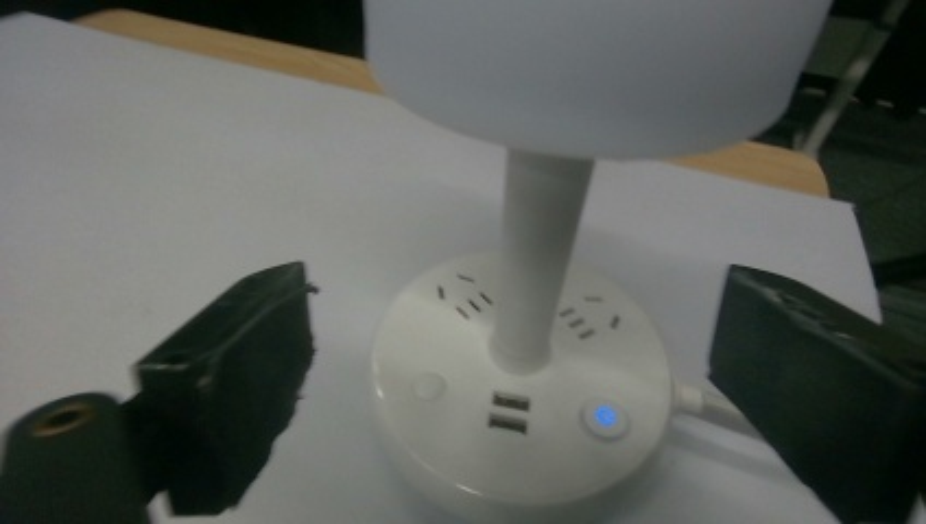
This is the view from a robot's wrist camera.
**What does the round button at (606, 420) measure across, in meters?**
Somewhere near 0.016 m.

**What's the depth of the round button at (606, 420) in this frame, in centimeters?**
16.5 cm, roughly.

